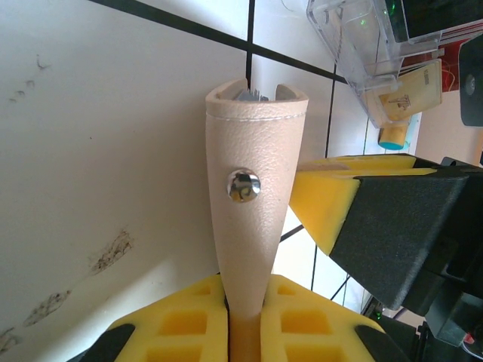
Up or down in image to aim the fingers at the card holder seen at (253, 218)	up
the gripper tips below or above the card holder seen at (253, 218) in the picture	below
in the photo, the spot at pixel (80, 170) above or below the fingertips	above
